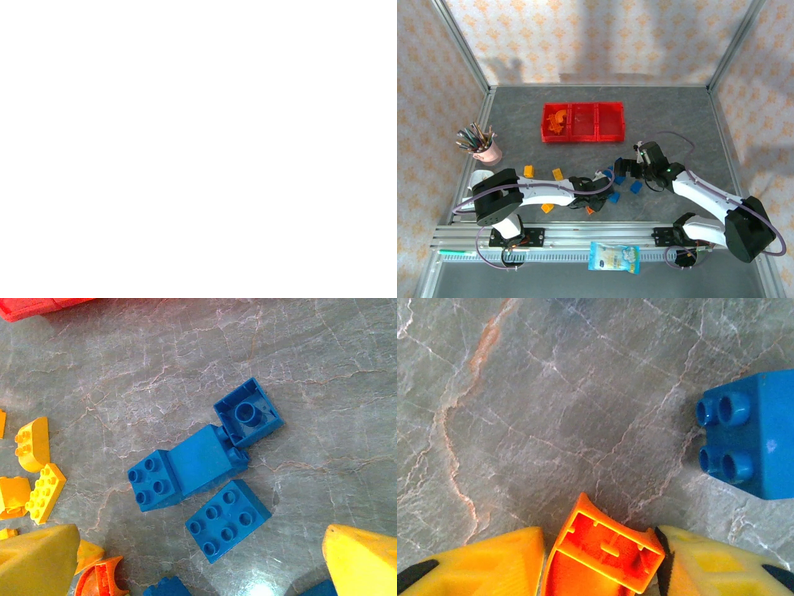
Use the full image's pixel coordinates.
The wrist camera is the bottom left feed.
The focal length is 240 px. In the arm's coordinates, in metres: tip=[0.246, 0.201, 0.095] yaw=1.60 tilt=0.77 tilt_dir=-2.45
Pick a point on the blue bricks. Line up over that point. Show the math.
Blue bricks: pixel (204, 465)
Where the gripper would land: (253, 514)
Offset right in the image ≈ -0.025 m
Offset up in the image ≈ 0.030 m
Image right, in the arm's axes = (cos(yaw), sin(yaw)) = (cos(1.60), sin(1.60)) = (-0.029, 1.000)
Image up, in the arm's axes = (-sin(yaw), cos(yaw)) = (-1.000, -0.029)
Move = offset right * image right + offset up * image up = -0.025 * (-0.029, 1.000) + 0.030 * (-1.000, -0.029) = (-0.029, -0.026) m
Goal = tip + move = (0.246, 0.201) + (-0.029, -0.026) = (0.217, 0.175) m
Distance to move = sqrt((-0.029)^2 + (-0.026)^2) = 0.039 m
Lined up before the move (within 0.02 m)? 0.039 >= 0.02, so no
